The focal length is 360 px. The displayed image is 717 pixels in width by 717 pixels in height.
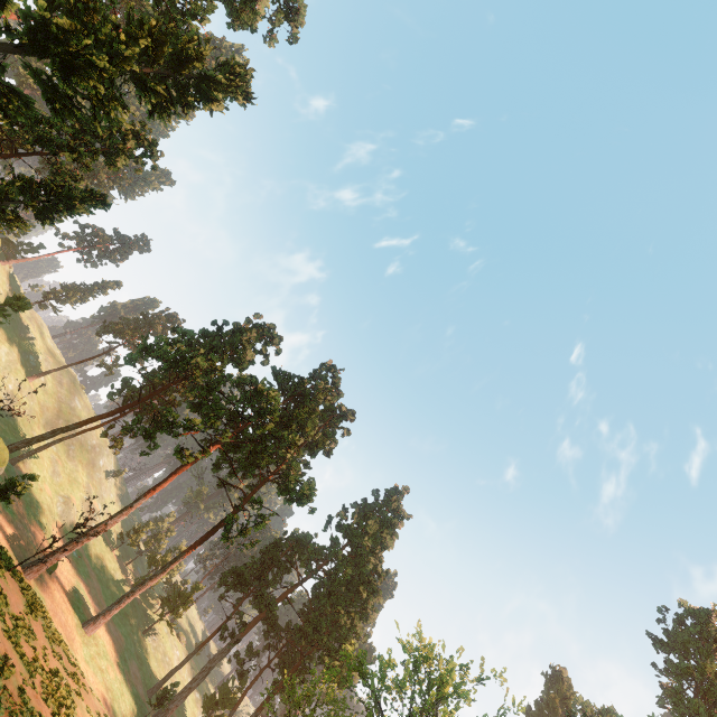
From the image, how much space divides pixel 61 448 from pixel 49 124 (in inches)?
1876

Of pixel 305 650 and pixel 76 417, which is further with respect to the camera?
pixel 76 417

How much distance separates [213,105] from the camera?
34.6m

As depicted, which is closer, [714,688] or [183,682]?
[714,688]

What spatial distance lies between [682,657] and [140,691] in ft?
218

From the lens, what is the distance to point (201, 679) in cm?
4169

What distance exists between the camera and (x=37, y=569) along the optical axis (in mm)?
27688

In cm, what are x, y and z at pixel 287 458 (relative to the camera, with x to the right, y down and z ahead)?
(-842, 1187, 4244)

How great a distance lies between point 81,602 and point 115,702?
970 centimetres

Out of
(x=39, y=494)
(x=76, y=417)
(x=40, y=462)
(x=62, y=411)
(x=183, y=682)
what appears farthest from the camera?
(x=76, y=417)

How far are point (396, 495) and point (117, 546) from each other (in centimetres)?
4859

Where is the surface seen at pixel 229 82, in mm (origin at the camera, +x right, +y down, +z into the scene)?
(-12520, -26720, 34688)

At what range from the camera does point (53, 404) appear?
60156 millimetres

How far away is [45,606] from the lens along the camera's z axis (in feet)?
90.3

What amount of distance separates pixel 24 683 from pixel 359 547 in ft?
146

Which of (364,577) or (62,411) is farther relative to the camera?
(62,411)

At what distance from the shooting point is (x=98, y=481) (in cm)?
6544

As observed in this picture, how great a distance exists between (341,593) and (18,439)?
45.8m

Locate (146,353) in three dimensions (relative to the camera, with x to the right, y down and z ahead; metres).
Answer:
(-20.34, -0.48, 34.34)

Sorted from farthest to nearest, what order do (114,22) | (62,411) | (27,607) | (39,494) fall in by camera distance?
(62,411), (39,494), (114,22), (27,607)

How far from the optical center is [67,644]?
27344 millimetres

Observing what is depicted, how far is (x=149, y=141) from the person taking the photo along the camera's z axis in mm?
38906

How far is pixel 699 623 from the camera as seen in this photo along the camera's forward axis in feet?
166
